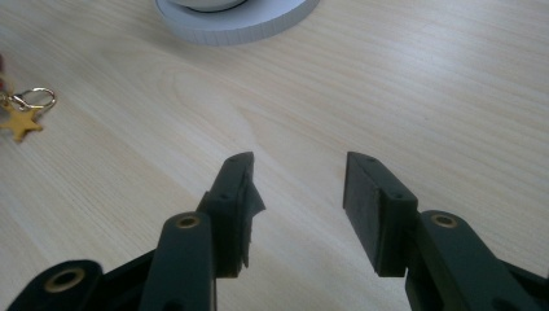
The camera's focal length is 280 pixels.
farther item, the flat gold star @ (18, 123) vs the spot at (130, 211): flat gold star @ (18, 123)
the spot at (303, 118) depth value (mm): 195
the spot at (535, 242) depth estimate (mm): 138
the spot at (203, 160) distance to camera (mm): 187
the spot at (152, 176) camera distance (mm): 185
